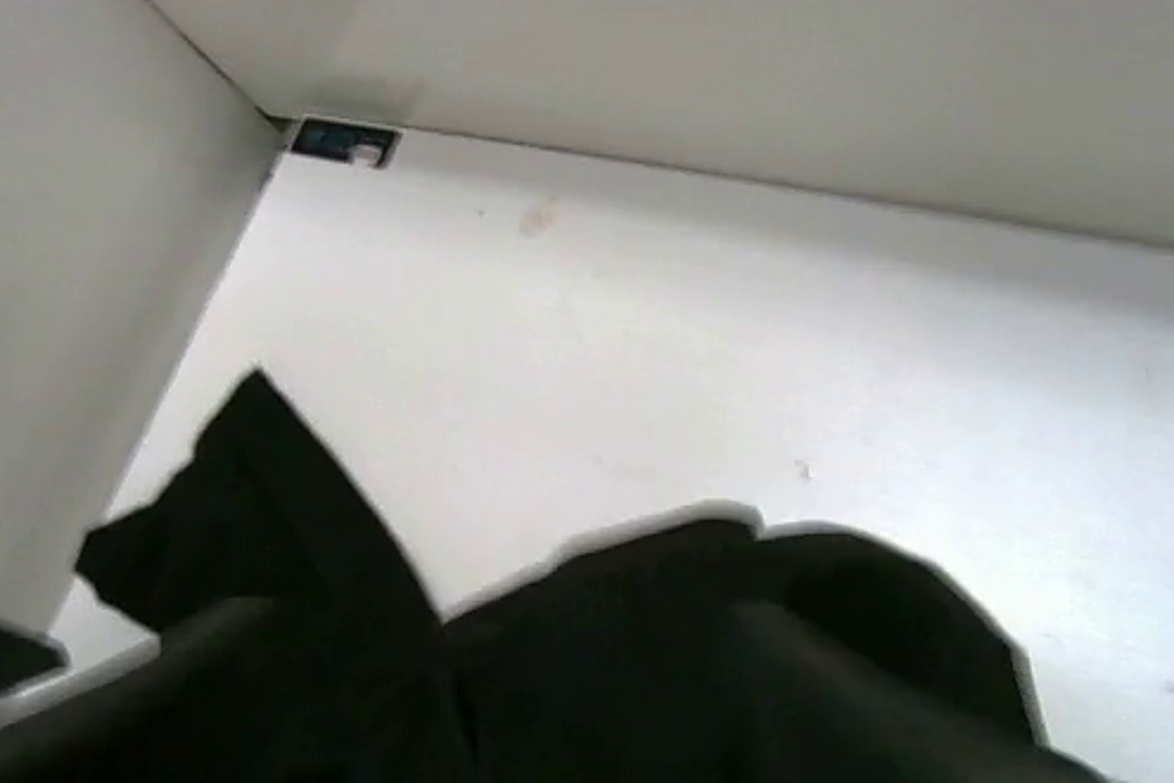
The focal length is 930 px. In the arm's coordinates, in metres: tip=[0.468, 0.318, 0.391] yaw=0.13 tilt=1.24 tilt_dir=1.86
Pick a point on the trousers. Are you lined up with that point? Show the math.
Trousers: pixel (608, 734)
Going straight down, the gripper lands at: (828, 756)
Error right in the picture ~ -0.100 m
Error up in the picture ~ 0.009 m
Picture right, in the arm's axes = (cos(yaw), sin(yaw)) = (cos(0.13), sin(0.13)) = (0.992, 0.130)
Picture up, in the arm's axes = (-sin(yaw), cos(yaw)) = (-0.130, 0.992)
Move = error right * picture right + error up * picture up = -0.100 * (0.992, 0.130) + 0.009 * (-0.130, 0.992) = (-0.100, -0.004) m
Goal = tip + move = (0.468, 0.318) + (-0.100, -0.004) = (0.368, 0.314) m
Length of the move = sqrt((-0.100)**2 + (-0.004)**2) = 0.100 m
Lined up (within 0.02 m)? 0.100 >= 0.02, so no
